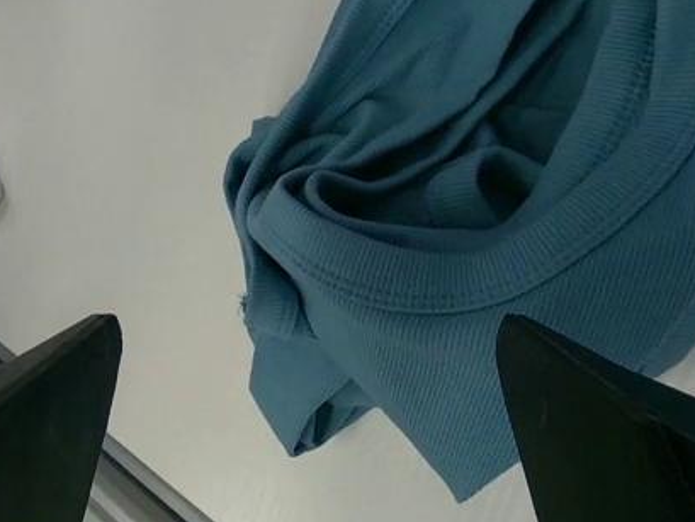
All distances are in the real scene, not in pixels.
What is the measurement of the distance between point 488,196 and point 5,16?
38.5cm

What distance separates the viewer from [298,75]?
0.997 feet

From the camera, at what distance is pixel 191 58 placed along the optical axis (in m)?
0.342

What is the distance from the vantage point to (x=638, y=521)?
0.091 metres

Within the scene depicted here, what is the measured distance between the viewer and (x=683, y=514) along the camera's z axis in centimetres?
7.9

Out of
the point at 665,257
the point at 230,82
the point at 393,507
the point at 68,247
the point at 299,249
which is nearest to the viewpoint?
the point at 665,257

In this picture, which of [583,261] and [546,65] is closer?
[583,261]

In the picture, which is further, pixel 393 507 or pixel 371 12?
pixel 393 507

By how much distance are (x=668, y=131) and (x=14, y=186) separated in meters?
0.407

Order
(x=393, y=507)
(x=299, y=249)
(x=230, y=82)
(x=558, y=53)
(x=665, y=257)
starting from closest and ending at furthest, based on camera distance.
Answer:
(x=665, y=257) < (x=299, y=249) < (x=558, y=53) < (x=393, y=507) < (x=230, y=82)

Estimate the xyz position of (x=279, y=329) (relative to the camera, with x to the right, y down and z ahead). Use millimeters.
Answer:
(-26, 26, 254)

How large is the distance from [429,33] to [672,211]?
10.9cm

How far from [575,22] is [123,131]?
0.255 m

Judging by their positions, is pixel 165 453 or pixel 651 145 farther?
pixel 165 453

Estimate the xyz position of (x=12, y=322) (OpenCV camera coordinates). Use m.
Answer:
(-0.236, 0.043, 0.457)

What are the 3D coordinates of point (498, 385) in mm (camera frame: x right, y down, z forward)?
(45, 37, 201)

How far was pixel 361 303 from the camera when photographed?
7.88 inches

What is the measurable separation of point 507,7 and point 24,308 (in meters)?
0.374

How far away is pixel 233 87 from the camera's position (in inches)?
12.84

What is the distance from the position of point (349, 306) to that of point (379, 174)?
0.053m

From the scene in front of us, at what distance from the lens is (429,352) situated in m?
0.199

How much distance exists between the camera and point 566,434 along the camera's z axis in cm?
11.5

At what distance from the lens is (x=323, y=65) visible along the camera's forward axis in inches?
9.62
